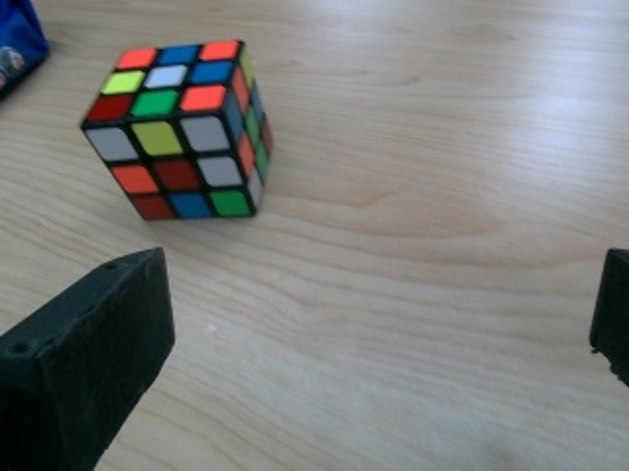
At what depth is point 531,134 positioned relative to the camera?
0.208 meters

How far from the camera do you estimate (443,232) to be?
0.178 meters

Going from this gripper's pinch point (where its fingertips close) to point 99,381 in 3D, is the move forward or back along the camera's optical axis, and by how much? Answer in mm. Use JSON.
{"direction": "back", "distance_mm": 44}

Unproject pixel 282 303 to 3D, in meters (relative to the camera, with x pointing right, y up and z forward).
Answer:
(-0.012, -0.027, 0.169)

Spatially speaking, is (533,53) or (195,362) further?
(533,53)

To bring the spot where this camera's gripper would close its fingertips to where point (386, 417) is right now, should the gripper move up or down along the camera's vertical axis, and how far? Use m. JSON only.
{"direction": "down", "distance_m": 0.052}

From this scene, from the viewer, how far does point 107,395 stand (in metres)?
0.070

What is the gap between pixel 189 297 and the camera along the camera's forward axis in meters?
0.177

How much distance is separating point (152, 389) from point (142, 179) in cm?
8.5

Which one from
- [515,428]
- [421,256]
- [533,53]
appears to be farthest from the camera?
[533,53]

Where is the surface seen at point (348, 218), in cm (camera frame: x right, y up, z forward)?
(1.6, 0.8, 19.1)

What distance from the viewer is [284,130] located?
0.240 m

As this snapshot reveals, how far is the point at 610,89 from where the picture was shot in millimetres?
222

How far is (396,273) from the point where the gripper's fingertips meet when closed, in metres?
0.061

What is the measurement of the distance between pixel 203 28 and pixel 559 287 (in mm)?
314

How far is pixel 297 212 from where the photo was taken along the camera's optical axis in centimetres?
19.8

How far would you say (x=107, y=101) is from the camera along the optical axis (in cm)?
17.3

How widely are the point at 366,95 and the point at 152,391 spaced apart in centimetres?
18.9

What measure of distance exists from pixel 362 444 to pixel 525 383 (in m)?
0.057

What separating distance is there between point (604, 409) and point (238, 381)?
11.9cm

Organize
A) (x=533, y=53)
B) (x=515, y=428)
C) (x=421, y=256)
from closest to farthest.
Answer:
(x=515, y=428)
(x=421, y=256)
(x=533, y=53)

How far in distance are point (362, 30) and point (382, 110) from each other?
9.9cm

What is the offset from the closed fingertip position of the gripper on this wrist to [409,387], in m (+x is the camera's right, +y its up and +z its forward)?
(0.015, -0.044, 0.029)

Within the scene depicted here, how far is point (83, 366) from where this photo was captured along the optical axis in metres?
0.064

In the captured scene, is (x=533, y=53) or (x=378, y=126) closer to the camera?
(x=378, y=126)

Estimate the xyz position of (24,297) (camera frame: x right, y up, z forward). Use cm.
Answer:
(-12.3, -2.6, 19.0)

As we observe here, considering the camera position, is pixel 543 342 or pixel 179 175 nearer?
pixel 543 342
